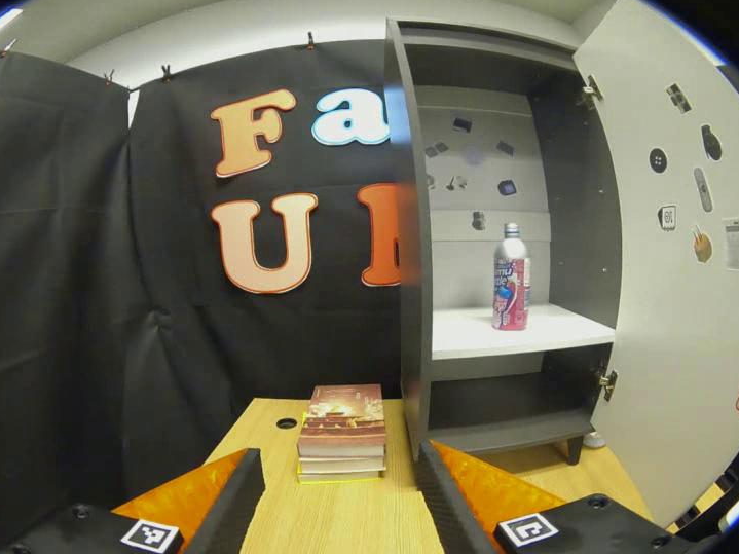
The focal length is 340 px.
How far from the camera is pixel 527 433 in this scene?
44.4cm

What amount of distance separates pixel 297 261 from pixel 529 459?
0.822 metres

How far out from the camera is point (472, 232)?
2.371ft

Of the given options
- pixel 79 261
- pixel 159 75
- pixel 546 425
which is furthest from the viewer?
pixel 159 75

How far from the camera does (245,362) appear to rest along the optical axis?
0.962 metres

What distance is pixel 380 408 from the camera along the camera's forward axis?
666mm

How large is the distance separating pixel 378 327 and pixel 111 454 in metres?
0.906

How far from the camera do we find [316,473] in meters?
0.546

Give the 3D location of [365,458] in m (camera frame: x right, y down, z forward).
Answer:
(0.001, 0.401, 0.551)

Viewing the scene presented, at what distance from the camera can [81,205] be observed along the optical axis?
62.2cm

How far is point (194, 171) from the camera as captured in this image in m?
0.887

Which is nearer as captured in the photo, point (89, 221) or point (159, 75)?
point (89, 221)

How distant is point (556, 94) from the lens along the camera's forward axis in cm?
55.5

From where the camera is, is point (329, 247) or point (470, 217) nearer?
point (470, 217)

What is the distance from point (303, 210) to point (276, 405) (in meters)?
0.669

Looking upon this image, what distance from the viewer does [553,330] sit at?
500 millimetres

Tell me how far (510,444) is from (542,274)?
0.475 metres

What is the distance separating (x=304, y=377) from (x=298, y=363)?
60mm

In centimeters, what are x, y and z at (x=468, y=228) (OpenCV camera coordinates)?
(22.7, -12.7, 72.2)

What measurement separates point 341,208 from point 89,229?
72.6 cm

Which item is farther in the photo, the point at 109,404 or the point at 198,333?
the point at 198,333

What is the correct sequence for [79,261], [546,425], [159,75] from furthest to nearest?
1. [159,75]
2. [79,261]
3. [546,425]

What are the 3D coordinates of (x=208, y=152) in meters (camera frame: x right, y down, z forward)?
(-0.494, -0.461, 0.883)
